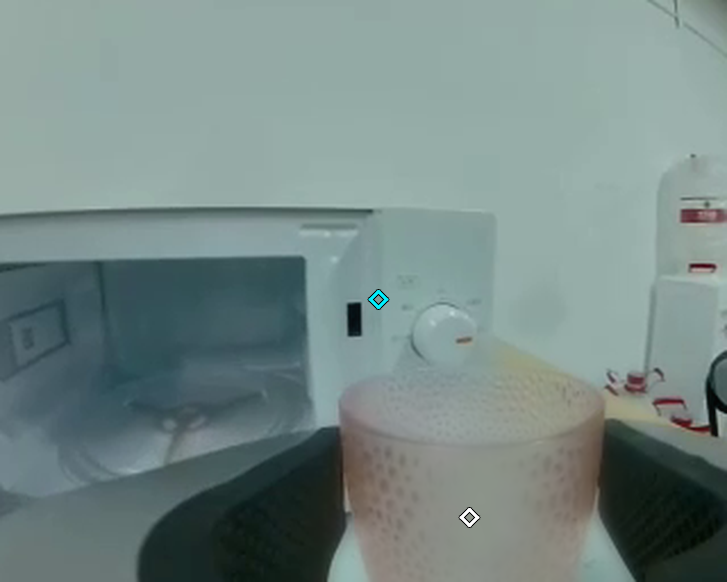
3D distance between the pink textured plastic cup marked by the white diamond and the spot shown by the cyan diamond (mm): 157
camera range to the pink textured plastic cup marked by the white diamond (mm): 58
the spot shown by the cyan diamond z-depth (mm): 210
